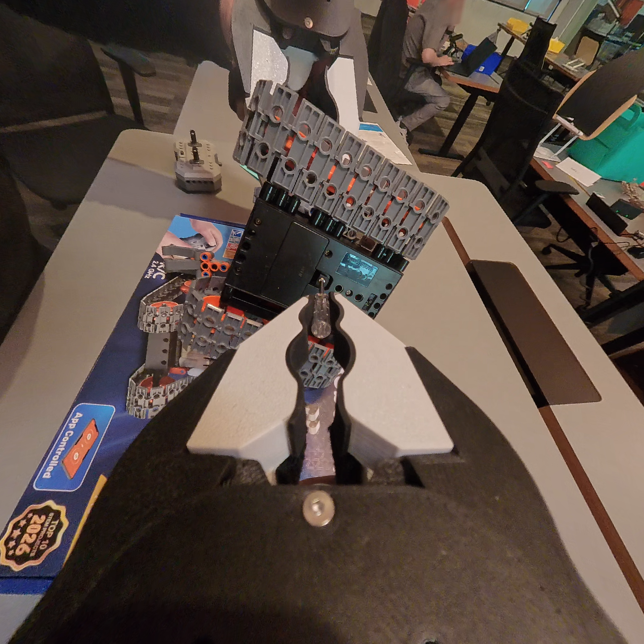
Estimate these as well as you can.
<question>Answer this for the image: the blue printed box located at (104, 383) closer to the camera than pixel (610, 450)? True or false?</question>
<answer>true</answer>
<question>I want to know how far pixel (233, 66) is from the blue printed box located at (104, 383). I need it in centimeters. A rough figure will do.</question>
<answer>roughly 25 centimeters</answer>
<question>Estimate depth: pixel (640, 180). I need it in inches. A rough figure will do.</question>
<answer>roughly 66 inches</answer>
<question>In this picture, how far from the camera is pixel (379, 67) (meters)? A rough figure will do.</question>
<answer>roughly 2.34 meters</answer>
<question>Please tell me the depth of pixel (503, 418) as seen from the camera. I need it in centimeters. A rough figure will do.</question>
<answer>roughly 32 centimeters</answer>
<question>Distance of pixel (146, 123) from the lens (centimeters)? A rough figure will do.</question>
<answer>roughly 213 centimeters</answer>
